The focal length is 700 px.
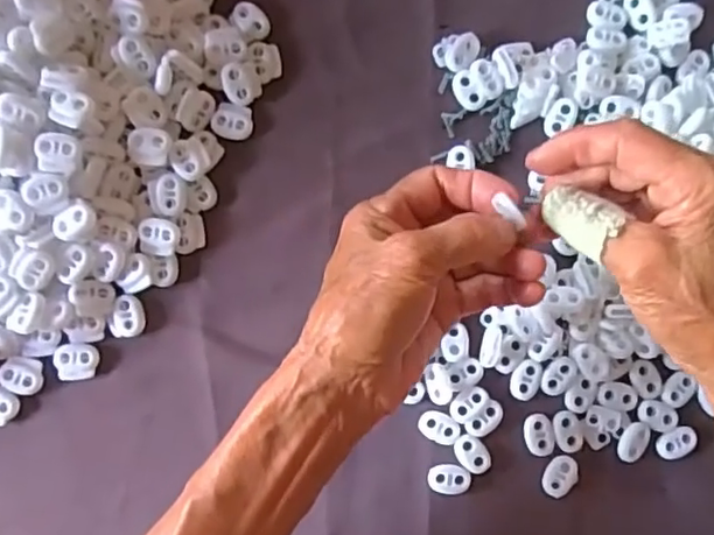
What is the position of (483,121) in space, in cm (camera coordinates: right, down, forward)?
(7.1, -8.0, 39.3)

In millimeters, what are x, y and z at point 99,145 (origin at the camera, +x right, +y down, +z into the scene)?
(-132, -62, 377)

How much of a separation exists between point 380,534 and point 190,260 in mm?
180

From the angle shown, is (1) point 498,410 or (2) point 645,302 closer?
(2) point 645,302

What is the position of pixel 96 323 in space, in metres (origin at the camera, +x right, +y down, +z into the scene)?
(-0.136, 0.030, 0.376)

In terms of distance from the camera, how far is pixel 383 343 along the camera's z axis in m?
0.275

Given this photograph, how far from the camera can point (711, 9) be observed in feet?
1.300

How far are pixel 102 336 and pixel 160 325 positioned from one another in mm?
30

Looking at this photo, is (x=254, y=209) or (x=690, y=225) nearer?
(x=690, y=225)

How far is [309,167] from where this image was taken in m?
0.392

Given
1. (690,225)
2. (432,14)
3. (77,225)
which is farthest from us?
(432,14)

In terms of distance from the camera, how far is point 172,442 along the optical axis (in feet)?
1.241

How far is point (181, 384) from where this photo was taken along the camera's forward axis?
0.380m

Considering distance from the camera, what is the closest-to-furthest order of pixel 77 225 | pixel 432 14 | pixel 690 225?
pixel 690 225 < pixel 77 225 < pixel 432 14

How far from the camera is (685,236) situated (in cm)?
25.4

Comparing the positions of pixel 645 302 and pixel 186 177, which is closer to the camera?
pixel 645 302

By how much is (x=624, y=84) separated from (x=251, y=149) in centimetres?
20.7

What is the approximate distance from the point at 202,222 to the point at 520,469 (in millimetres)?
217

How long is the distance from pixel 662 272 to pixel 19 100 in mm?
307

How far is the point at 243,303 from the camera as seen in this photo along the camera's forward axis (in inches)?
15.11

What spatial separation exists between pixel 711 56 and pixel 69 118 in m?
0.345

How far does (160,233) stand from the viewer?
0.375 meters

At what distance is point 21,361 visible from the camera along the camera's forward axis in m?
0.375
